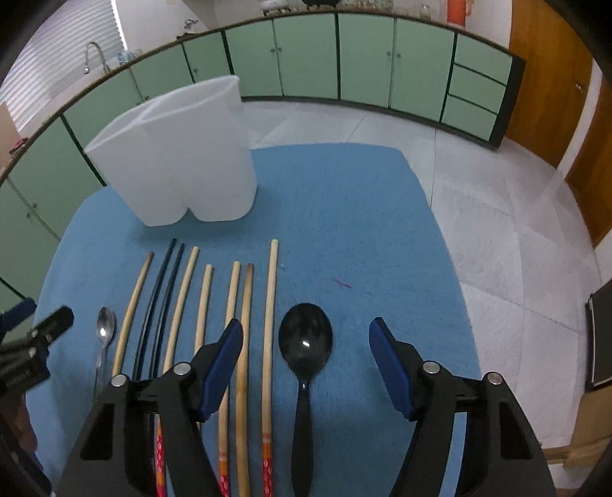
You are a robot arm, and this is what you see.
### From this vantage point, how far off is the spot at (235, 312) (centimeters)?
Maybe 16.7 centimeters.

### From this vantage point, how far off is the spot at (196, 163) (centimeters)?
Maybe 15.1 centimeters.

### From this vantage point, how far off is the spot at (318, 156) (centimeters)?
Maybe 26.2 centimeters.

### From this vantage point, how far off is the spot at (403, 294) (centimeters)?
Maybe 16.5 centimeters.

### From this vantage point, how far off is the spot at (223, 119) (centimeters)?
Maybe 13.1 centimeters.

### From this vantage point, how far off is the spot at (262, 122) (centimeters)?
Maybe 138.3 centimeters.

